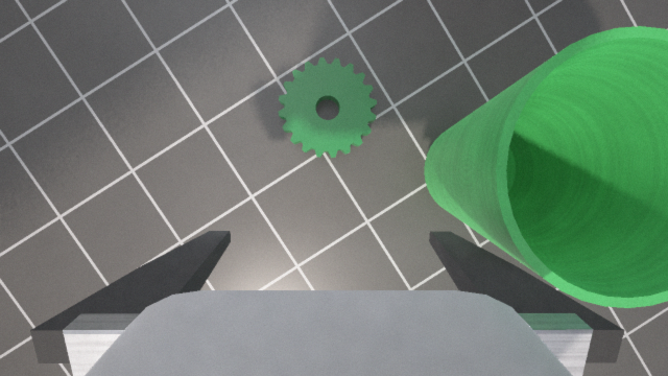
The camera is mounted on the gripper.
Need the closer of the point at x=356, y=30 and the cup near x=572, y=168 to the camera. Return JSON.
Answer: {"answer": "cup near x=572, y=168"}
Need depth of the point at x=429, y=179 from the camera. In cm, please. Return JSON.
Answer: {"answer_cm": 18.9}
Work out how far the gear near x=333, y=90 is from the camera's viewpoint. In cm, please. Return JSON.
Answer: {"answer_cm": 18.7}
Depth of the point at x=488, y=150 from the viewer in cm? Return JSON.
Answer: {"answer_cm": 10.2}
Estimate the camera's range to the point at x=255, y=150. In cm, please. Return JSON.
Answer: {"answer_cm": 19.9}
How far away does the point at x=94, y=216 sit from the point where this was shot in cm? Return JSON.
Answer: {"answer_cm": 19.7}
